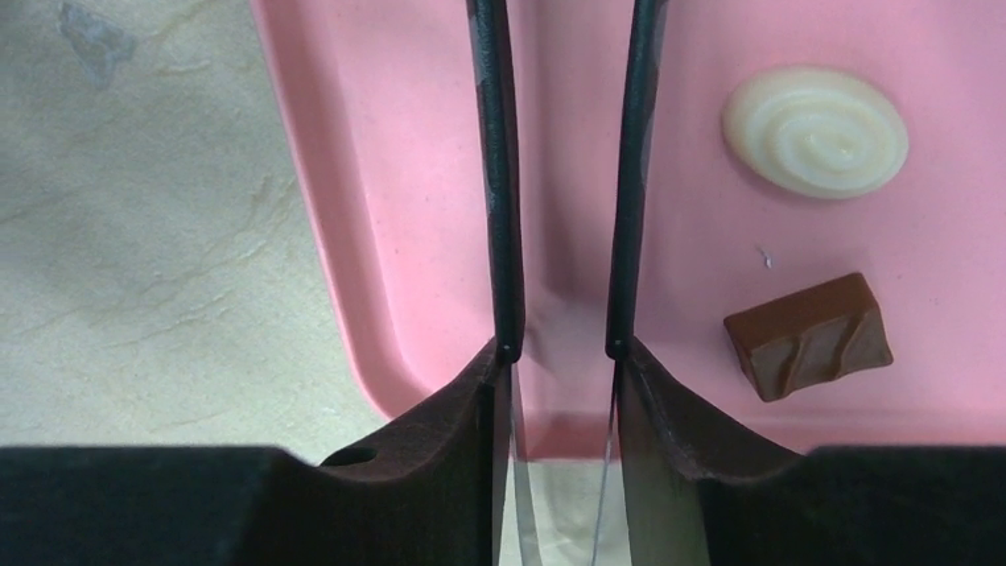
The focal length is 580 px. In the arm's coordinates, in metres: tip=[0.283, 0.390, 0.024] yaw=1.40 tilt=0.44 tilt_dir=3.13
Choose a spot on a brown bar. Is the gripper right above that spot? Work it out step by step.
Brown bar: at (809, 337)
Where the gripper would land: (566, 329)
Offset right in the image ~ 0.059 m
Offset up in the image ~ 0.008 m
Image right, in the arm's axes = (cos(yaw), sin(yaw)) = (cos(1.40), sin(1.40)) = (0.170, 0.985)
Image up, in the arm's axes = (-sin(yaw), cos(yaw)) = (-0.985, 0.170)
Move = offset right * image right + offset up * image up = 0.059 * (0.170, 0.985) + 0.008 * (-0.985, 0.170) = (0.002, 0.059) m
Goal = tip + move = (0.283, 0.390) + (0.002, 0.059) = (0.285, 0.449) m
Length of the move = sqrt(0.002**2 + 0.059**2) = 0.059 m
Lined up (within 0.02 m)? 0.059 >= 0.02, so no
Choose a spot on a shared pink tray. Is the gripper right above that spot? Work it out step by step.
Shared pink tray: at (981, 247)
Where the gripper would land: (566, 329)
Offset right in the image ~ 0.101 m
Offset up in the image ~ 0.028 m
Image right, in the arm's axes = (cos(yaw), sin(yaw)) = (cos(1.40), sin(1.40)) = (0.170, 0.985)
Image up, in the arm's axes = (-sin(yaw), cos(yaw)) = (-0.985, 0.170)
Move = offset right * image right + offset up * image up = 0.101 * (0.170, 0.985) + 0.028 * (-0.985, 0.170) = (-0.010, 0.104) m
Goal = tip + move = (0.283, 0.390) + (-0.010, 0.104) = (0.273, 0.494) m
Length of the move = sqrt((-0.010)**2 + 0.104**2) = 0.104 m
Lined up (within 0.02 m)? 0.104 >= 0.02, so no
